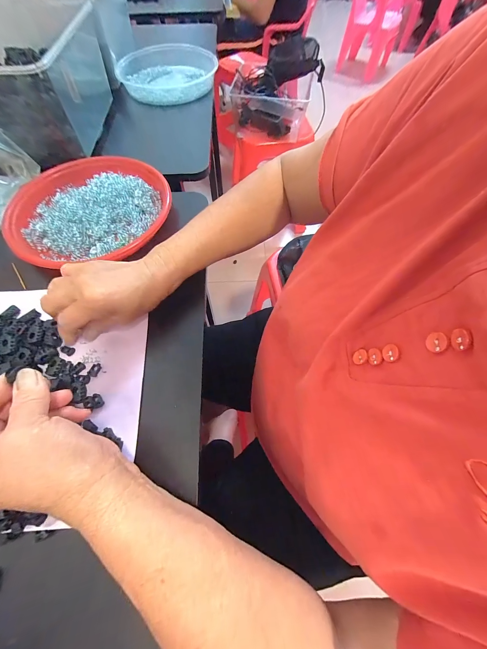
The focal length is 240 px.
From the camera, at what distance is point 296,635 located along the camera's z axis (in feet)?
0.534

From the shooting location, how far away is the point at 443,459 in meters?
0.134

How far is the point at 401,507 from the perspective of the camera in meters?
0.149

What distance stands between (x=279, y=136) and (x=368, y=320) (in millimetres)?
1167

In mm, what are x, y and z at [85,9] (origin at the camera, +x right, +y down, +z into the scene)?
(-285, -569, 438)

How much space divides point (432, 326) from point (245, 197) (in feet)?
0.839

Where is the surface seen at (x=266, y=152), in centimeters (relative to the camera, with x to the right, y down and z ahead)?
(10.3, -75.9, 106.6)

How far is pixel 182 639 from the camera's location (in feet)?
0.486

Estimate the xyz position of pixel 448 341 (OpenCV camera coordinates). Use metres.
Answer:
(0.119, 0.010, 0.141)

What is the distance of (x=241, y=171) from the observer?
1.114 metres

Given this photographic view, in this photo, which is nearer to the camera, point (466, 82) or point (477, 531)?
point (477, 531)

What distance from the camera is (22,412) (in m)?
0.169

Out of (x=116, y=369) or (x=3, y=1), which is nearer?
(x=116, y=369)

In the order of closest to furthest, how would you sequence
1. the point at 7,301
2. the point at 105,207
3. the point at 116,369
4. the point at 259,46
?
the point at 116,369
the point at 7,301
the point at 105,207
the point at 259,46

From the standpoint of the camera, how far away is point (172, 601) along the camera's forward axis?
15.4cm

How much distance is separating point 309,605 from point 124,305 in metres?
0.299

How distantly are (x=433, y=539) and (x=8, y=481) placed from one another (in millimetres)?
246

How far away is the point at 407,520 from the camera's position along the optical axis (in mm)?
145

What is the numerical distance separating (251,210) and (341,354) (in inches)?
8.49

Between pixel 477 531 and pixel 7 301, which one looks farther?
pixel 7 301

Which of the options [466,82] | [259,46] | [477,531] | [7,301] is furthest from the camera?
[259,46]

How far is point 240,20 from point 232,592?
238.5 centimetres

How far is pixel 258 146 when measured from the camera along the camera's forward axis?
1031mm
